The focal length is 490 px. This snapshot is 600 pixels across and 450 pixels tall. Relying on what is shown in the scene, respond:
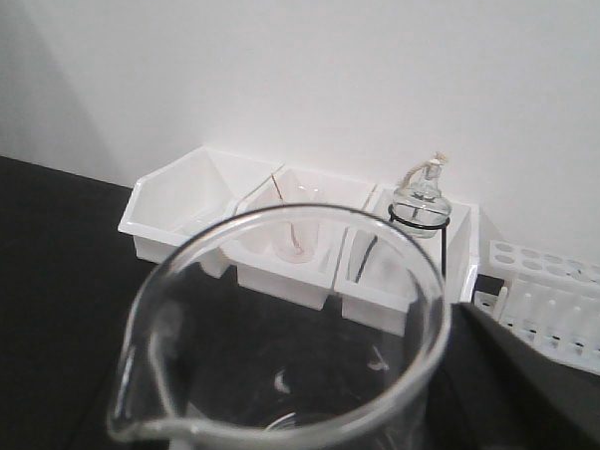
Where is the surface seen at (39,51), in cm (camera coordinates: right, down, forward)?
(-46.4, -31.1, 87.5)

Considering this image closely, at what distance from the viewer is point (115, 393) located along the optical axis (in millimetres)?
89

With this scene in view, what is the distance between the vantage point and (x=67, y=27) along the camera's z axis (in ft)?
2.75

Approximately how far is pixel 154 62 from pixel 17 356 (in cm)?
50.2

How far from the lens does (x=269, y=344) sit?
0.434 ft

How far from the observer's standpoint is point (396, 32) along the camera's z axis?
675 millimetres

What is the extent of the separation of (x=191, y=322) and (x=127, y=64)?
0.81 meters

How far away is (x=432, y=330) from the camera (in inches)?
4.08

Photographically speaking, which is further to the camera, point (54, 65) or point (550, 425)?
point (54, 65)

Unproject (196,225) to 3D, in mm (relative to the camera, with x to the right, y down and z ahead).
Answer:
(-167, 1, 801)

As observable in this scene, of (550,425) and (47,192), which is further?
(47,192)

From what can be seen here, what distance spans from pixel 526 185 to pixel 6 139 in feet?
3.14

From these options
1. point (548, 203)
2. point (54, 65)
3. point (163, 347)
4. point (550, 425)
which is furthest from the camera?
point (54, 65)

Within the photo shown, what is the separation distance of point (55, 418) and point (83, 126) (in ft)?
1.98

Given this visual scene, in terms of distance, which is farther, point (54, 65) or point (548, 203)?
point (54, 65)

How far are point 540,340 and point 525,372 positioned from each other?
0.61 metres

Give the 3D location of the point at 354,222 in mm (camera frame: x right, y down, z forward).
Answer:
(14, -1, 129)

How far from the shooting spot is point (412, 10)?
65.7 cm

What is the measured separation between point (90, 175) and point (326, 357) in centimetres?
93.0

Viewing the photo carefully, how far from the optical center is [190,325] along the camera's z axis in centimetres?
12.0

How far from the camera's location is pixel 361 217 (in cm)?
12.9

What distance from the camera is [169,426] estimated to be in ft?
0.28

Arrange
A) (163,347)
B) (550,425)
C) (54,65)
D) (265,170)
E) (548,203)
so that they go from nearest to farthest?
(550,425), (163,347), (548,203), (265,170), (54,65)
